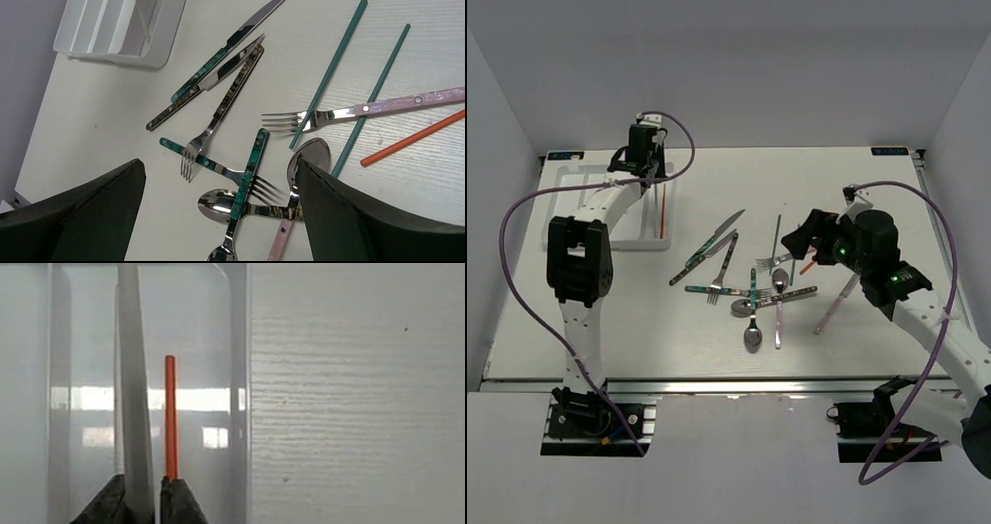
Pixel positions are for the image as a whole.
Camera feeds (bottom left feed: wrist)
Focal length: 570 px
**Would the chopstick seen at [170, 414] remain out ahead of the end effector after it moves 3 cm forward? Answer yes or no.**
yes

